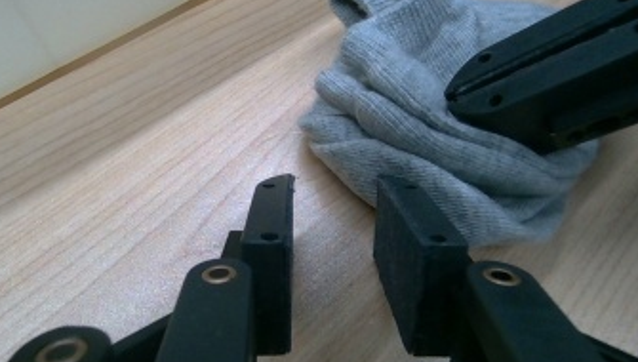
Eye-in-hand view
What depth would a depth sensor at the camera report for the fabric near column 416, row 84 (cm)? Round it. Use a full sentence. The fabric near column 416, row 84 sits 10cm from the camera.
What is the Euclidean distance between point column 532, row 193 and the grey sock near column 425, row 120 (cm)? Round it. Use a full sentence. The actual distance between point column 532, row 193 and the grey sock near column 425, row 120 is close to 3cm.
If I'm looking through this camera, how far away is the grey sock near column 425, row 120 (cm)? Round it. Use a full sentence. The distance from the camera to the grey sock near column 425, row 120 comes out to 10cm.
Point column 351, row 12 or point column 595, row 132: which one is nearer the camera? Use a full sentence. Of the two, point column 351, row 12 and point column 595, row 132, the one nearest the camera is point column 595, row 132.
